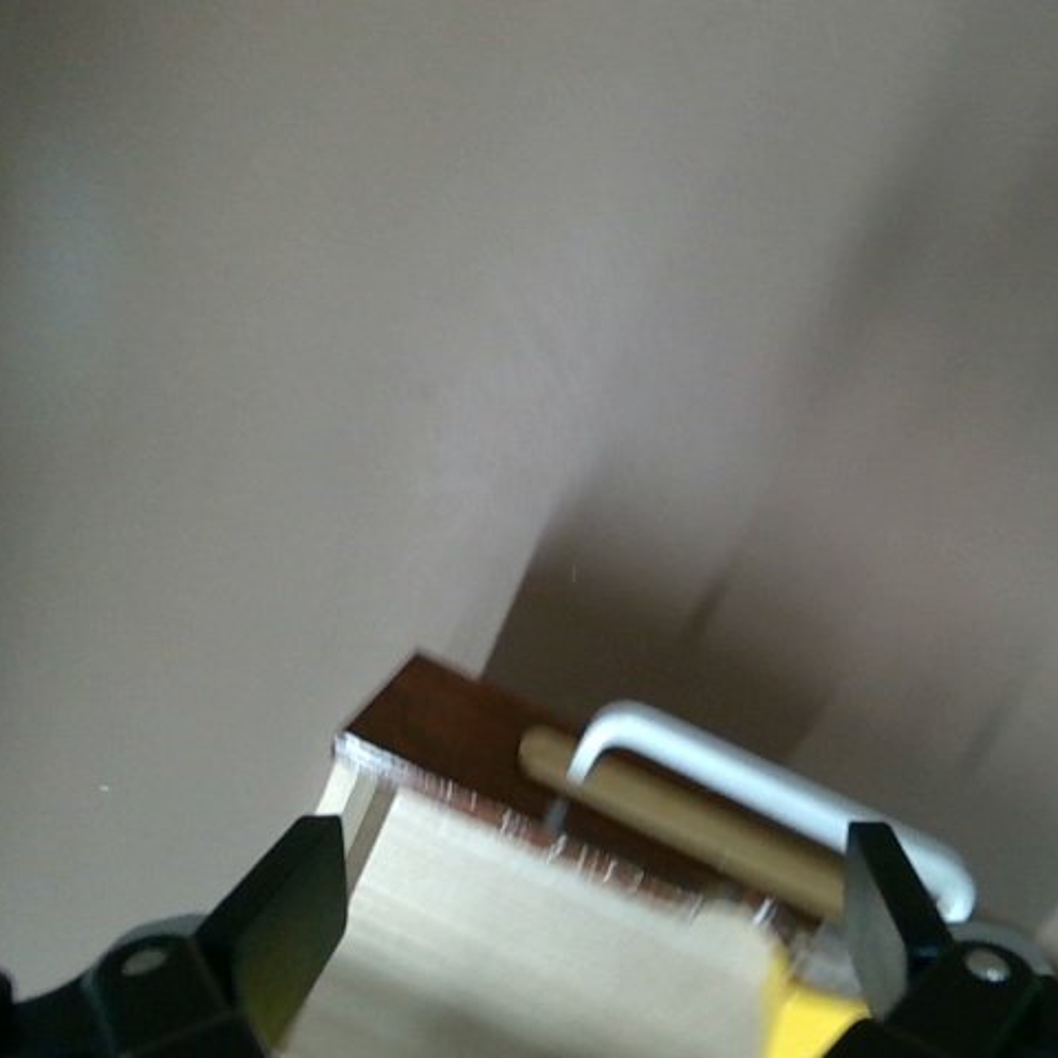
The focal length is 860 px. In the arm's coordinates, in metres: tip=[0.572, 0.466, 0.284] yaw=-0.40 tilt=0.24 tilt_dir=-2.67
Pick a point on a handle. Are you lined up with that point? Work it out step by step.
Handle: pixel (750, 781)
Spot straight below the gripper: (720, 484)
Offset right in the image ≈ 0.023 m
Offset up in the image ≈ -0.092 m
Image right, in the arm's axes = (cos(yaw), sin(yaw)) = (cos(-0.40), sin(-0.40)) = (0.921, -0.389)
Image up, in the arm's axes = (-sin(yaw), cos(yaw)) = (0.389, 0.921)
Move = offset right × image right + offset up × image up = 0.023 × (0.921, -0.389) + (-0.092) × (0.389, 0.921) = (-0.015, -0.094) m
New position = tip + move = (0.572, 0.466) + (-0.015, -0.094) = (0.557, 0.372) m
Length of the move = √((-0.015)² + (-0.094)²) = 0.095 m
Lined up (within 0.02 m)? 0.095 ≥ 0.02, so no
